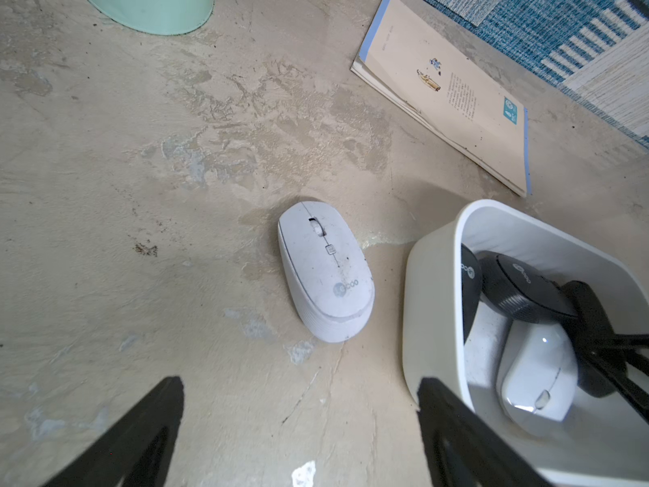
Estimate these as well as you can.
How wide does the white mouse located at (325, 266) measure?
5.7 centimeters
